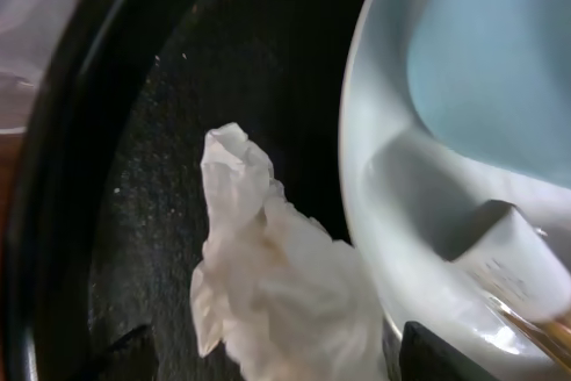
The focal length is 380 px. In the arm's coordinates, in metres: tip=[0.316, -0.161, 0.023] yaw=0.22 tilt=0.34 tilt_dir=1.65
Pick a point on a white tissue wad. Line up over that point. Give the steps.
White tissue wad: at (270, 289)
Spot straight below the gripper: (278, 343)
Gap right in the image ≈ -0.002 m
Gap up in the image ≈ 0.016 m
Image right, in the arm's axes = (cos(yaw), sin(yaw)) = (cos(0.22), sin(0.22)) = (0.976, 0.218)
Image up, in the arm's axes = (-sin(yaw), cos(yaw)) = (-0.218, 0.976)
Move = gap right × image right + gap up × image up = -0.002 × (0.976, 0.218) + 0.016 × (-0.218, 0.976) = (-0.005, 0.015) m
New position = tip + move = (0.316, -0.161) + (-0.005, 0.015) = (0.311, -0.146) m
Length of the move = √((-0.005)² + 0.015²) = 0.016 m
Lined up already (within 0.02 m)? 0.016 < 0.02, so yes
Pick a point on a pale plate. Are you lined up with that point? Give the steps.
Pale plate: at (397, 221)
Spot straight below the gripper: (278, 343)
Gap right in the image ≈ 0.038 m
Gap up in the image ≈ 0.027 m
Image right, in the arm's axes = (cos(yaw), sin(yaw)) = (cos(0.22), sin(0.22)) = (0.976, 0.218)
Image up, in the arm's axes = (-sin(yaw), cos(yaw)) = (-0.218, 0.976)
Move = gap right × image right + gap up × image up = 0.038 × (0.976, 0.218) + 0.027 × (-0.218, 0.976) = (0.031, 0.035) m
New position = tip + move = (0.316, -0.161) + (0.031, 0.035) = (0.347, -0.126) m
Length of the move = √(0.031² + 0.035²) = 0.047 m
Lined up (within 0.02 m)? 0.047 ≥ 0.02, so no
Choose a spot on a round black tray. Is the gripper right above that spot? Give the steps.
Round black tray: at (142, 174)
Spot straight below the gripper: (278, 343)
Gap right in the image ≈ -0.041 m
Gap up in the image ≈ 0.041 m
Image right, in the arm's axes = (cos(yaw), sin(yaw)) = (cos(0.22), sin(0.22)) = (0.976, 0.218)
Image up, in the arm's axes = (-sin(yaw), cos(yaw)) = (-0.218, 0.976)
Move = gap right × image right + gap up × image up = -0.041 × (0.976, 0.218) + 0.041 × (-0.218, 0.976) = (-0.049, 0.031) m
New position = tip + move = (0.316, -0.161) + (-0.049, 0.031) = (0.267, -0.130) m
Length of the move = √((-0.049)² + 0.031²) = 0.058 m
Lined up (within 0.02 m)? 0.058 ≥ 0.02, so no
